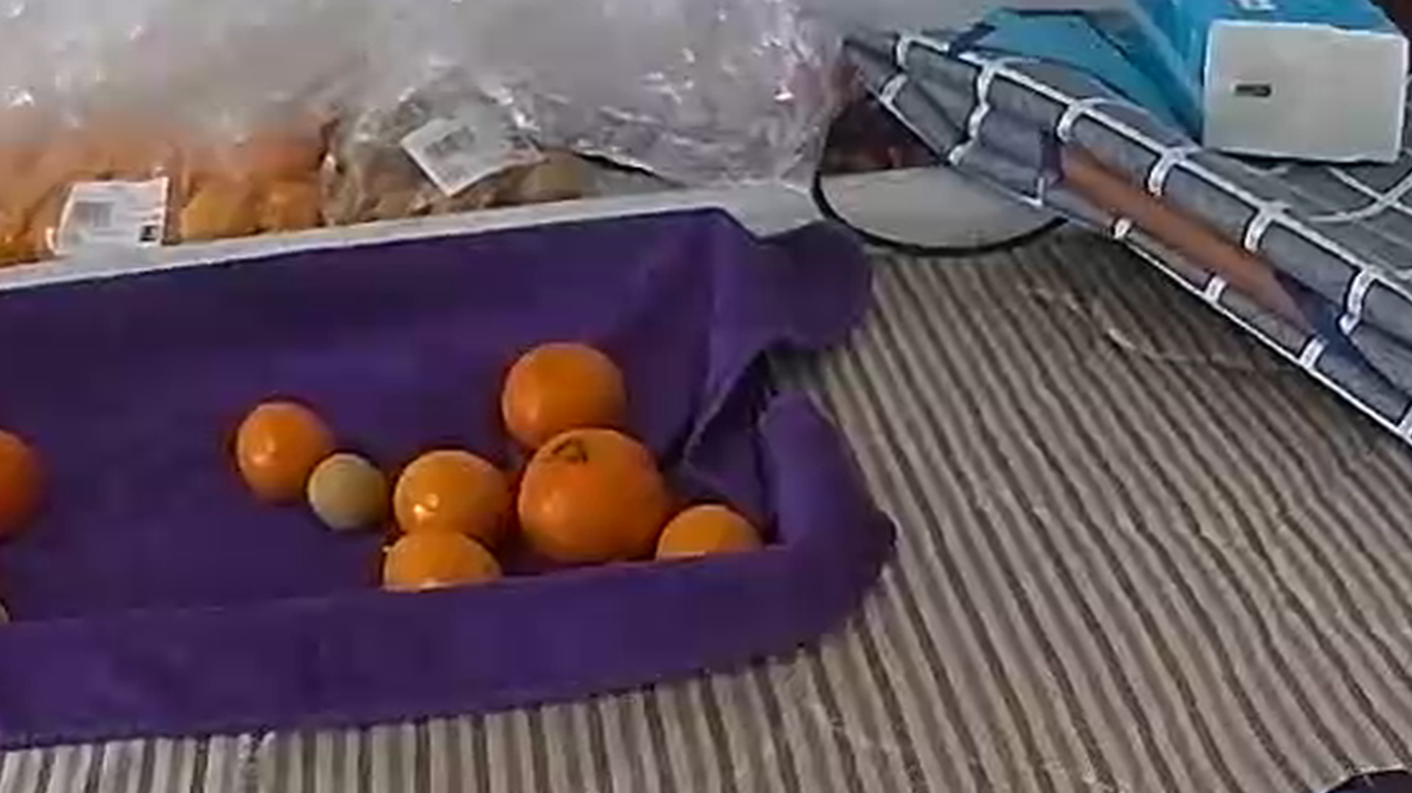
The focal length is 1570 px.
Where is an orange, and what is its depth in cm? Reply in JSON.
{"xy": [591, 500], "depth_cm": 44.0}
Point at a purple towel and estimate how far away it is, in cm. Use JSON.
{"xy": [140, 361], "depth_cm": 57.2}
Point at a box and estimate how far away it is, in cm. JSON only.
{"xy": [1281, 64], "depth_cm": 57.0}
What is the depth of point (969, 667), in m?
0.42
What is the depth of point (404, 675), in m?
0.41
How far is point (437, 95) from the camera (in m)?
0.65
